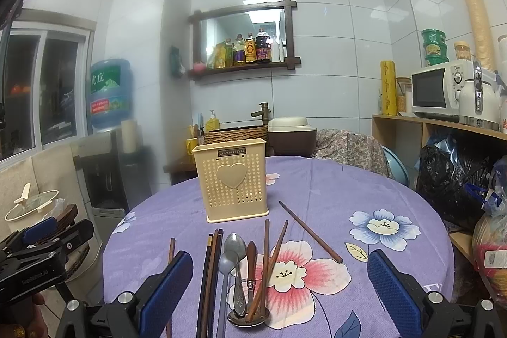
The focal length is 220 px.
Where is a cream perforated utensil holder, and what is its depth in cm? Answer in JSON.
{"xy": [230, 168], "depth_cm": 40.3}
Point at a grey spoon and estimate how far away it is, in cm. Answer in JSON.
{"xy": [228, 260], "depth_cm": 30.0}
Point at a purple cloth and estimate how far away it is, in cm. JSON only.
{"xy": [342, 319], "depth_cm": 20.1}
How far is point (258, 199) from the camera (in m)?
0.442
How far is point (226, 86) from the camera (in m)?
1.343
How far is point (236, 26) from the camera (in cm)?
119.0
